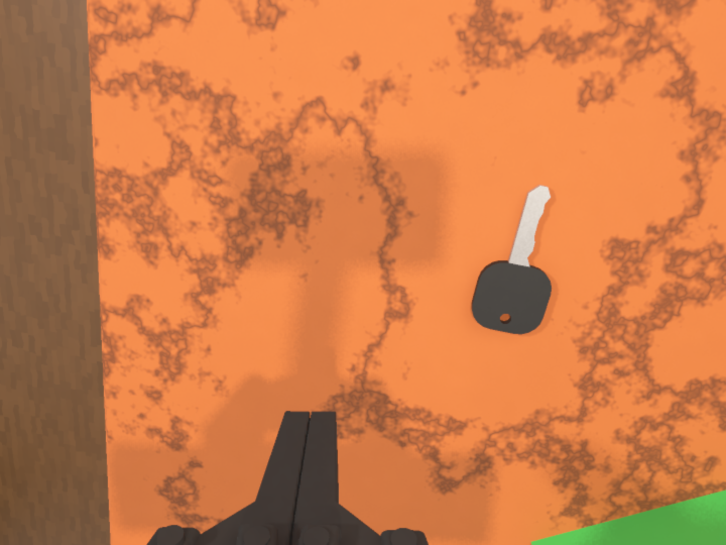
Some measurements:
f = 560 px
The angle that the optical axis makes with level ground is 70°.
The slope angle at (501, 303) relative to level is 0°.
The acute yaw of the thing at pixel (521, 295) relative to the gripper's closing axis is 79°.
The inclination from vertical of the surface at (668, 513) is 0°.
